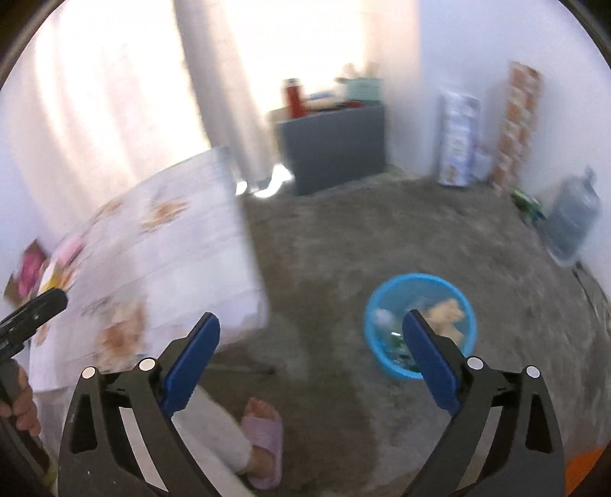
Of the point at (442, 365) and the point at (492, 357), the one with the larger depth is the point at (492, 357).
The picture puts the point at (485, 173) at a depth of 1027 millimeters.
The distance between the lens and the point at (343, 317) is 701 millimeters.
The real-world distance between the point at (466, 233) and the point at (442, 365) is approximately 1001 millimeters.
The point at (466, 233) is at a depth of 851 millimeters.
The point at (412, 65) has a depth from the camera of 773 millimeters.
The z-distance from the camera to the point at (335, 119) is 916 millimeters.
